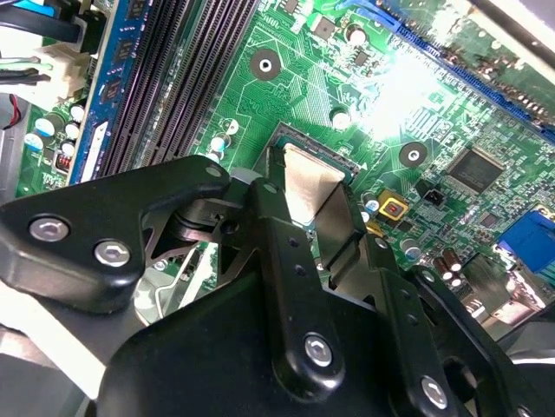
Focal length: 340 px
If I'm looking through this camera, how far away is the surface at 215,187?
~10.6 cm
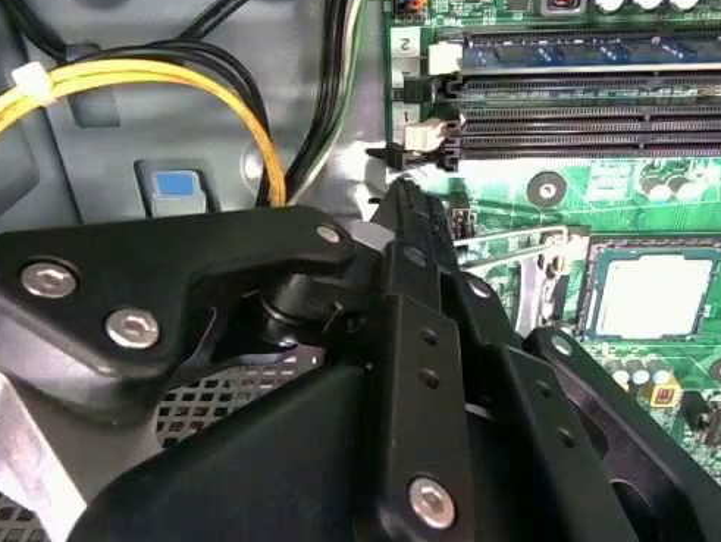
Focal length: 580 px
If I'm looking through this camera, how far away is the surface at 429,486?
~6.5 cm
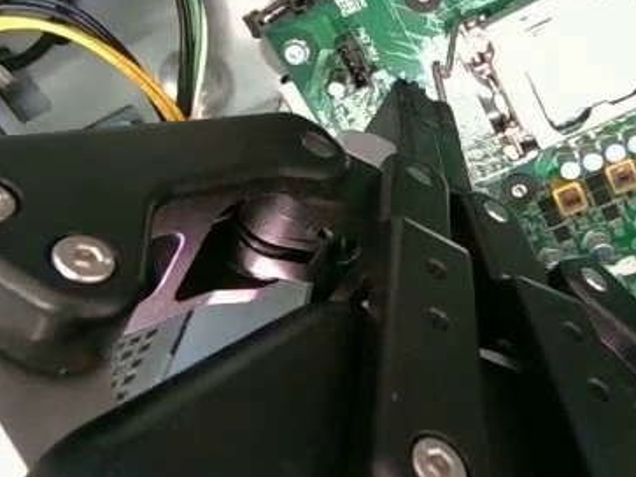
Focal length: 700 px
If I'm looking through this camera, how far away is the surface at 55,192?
~8.1 cm
